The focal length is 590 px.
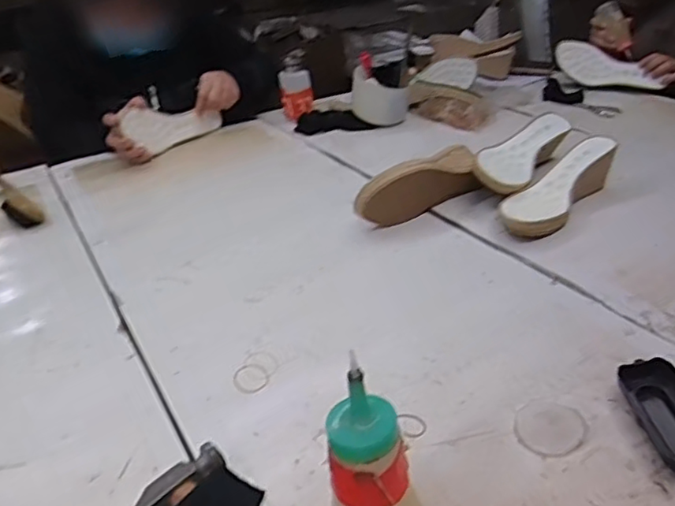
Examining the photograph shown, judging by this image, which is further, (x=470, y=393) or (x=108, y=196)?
(x=108, y=196)

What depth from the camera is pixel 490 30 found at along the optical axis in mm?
1551

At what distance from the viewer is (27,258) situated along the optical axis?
889mm

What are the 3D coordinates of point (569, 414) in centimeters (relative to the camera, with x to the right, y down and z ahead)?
(20.5, 14.4, 50.1)

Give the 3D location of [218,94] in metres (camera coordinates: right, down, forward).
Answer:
(-0.234, -0.321, 1.250)

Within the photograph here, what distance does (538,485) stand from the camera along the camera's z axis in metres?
0.448

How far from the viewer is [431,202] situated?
34.21 inches

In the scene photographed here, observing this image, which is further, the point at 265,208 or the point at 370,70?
the point at 370,70

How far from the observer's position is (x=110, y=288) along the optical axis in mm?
803

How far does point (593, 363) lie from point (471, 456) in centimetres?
17.3

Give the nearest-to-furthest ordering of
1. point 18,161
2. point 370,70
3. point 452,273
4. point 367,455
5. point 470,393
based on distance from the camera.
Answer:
point 367,455 → point 470,393 → point 452,273 → point 370,70 → point 18,161

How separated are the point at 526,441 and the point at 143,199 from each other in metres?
0.792

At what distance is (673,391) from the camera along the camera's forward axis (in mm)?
486

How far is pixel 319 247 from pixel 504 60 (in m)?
0.890

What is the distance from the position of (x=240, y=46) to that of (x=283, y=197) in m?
0.616

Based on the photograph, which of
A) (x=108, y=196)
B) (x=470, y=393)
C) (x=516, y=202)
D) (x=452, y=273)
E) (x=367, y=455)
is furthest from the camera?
(x=108, y=196)

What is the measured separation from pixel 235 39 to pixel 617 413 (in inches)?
48.93

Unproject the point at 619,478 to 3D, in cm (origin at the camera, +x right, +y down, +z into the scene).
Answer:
(22.3, 17.8, 44.3)

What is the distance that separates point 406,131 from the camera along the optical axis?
1.202 metres

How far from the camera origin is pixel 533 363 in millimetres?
573

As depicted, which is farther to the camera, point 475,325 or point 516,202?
point 516,202

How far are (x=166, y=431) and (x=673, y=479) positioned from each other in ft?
1.428

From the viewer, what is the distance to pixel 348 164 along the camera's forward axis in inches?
42.69
